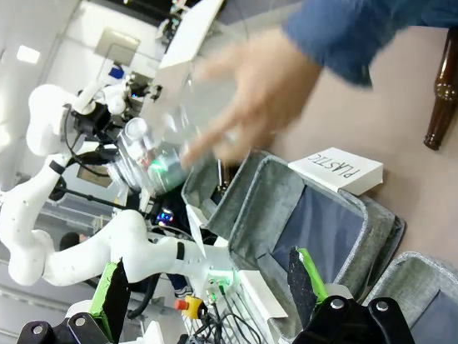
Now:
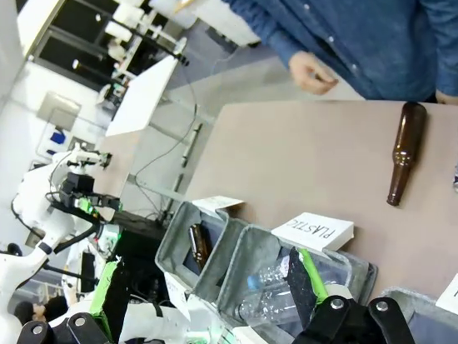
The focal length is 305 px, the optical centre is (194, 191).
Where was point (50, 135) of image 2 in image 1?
[108, 70]
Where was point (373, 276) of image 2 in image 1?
[400, 233]
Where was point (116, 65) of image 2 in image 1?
[174, 0]
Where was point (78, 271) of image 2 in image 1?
[124, 204]
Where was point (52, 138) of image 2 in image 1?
[110, 73]
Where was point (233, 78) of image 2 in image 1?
[292, 13]
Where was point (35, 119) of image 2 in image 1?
[93, 55]
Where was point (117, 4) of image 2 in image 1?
out of view
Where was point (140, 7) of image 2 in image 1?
out of view
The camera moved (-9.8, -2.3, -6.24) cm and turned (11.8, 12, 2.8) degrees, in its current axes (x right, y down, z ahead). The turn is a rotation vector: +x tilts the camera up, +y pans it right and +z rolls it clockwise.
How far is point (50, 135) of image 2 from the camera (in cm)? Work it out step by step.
In image 1: (108, 70)
Lens distortion: too large to triangulate
Estimated depth ≈ 522.3 cm
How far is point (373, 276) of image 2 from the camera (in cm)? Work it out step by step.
In image 1: (400, 233)
Lens distortion: too large to triangulate
Estimated depth ≈ 45.5 cm
